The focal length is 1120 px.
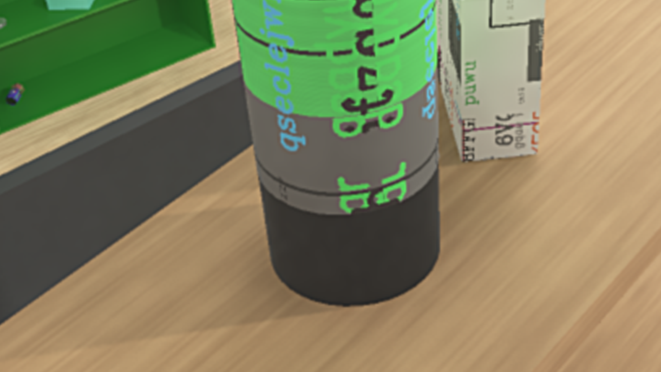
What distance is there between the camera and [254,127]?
346 mm

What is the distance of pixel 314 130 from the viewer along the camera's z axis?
32.6 cm

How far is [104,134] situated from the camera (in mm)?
823

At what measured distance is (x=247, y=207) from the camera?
1.358ft

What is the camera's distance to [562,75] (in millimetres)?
466

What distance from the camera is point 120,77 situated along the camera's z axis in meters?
2.61
